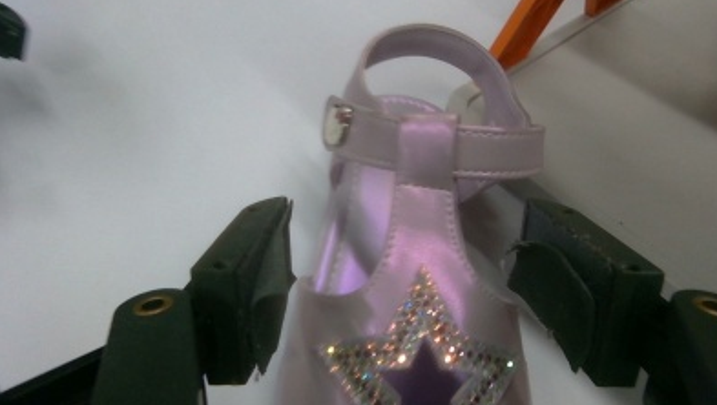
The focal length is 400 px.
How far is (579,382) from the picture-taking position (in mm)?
131

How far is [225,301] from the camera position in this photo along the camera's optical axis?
6.7 cm

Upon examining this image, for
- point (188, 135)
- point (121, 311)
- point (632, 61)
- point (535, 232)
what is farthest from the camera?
point (632, 61)

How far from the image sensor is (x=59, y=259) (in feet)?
0.524

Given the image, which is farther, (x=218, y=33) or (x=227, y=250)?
(x=218, y=33)

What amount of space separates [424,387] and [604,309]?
0.118 ft

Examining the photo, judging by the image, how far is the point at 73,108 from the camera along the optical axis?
0.209 metres

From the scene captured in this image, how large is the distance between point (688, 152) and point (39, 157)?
0.306 m

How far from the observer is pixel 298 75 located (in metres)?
0.225

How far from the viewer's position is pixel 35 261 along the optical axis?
0.521 feet

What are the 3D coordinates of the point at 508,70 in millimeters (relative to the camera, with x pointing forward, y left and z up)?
(208, -80, 70)

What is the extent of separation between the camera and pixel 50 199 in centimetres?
17.6

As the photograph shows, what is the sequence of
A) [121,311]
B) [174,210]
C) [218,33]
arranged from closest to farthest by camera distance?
[121,311], [174,210], [218,33]

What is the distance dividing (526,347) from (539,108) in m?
0.118

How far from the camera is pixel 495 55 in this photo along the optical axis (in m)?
0.192

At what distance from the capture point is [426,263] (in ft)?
0.286

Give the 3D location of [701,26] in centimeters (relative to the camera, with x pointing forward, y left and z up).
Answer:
(24.0, -21.5, 11.0)

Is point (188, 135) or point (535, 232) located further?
point (188, 135)

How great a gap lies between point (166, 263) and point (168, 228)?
1.6 centimetres

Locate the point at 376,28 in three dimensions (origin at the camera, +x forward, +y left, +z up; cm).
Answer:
(25.3, -1.2, 11.2)

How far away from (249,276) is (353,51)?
19.8cm

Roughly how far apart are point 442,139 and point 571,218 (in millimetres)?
34
